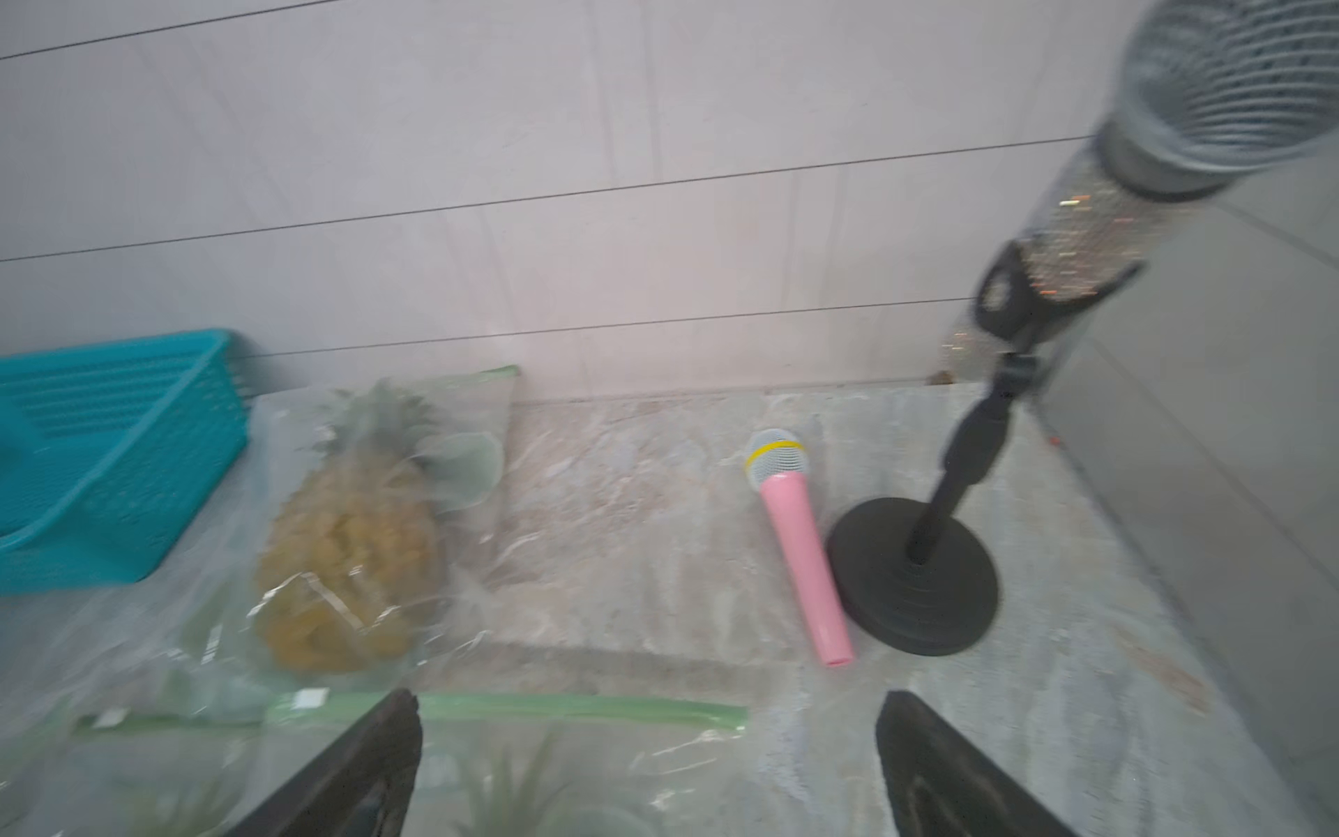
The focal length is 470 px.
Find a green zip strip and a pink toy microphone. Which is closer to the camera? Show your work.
Green zip strip: at (732, 716), depth ~ 30.1 cm
Pink toy microphone: at (778, 463), depth ~ 38.0 cm
Compare the depths: 30.1 < 38.0
Closer: green zip strip
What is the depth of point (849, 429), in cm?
45.4
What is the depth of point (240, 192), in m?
0.388
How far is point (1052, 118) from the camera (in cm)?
35.1
